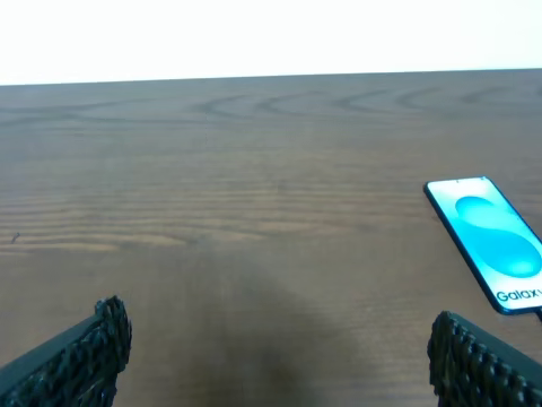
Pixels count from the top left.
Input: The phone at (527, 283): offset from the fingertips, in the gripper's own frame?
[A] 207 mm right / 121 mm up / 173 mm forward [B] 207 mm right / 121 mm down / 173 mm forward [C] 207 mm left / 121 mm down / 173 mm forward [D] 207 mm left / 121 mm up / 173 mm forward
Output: [B]
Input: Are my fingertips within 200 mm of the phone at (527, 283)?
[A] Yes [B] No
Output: [B]
